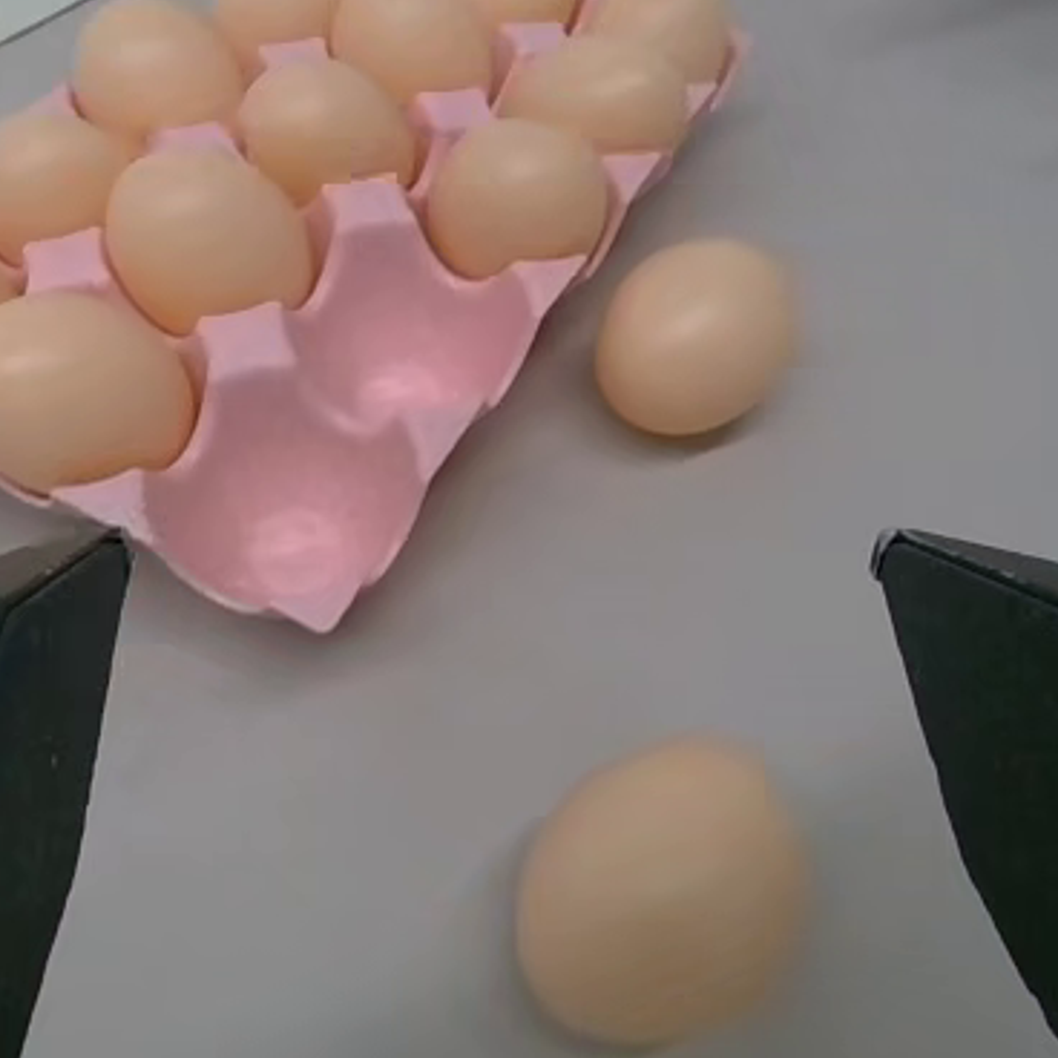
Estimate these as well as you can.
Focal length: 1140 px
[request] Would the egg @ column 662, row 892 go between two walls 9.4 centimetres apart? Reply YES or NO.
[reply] YES.
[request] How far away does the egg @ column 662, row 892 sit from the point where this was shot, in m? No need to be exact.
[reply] 0.14 metres.
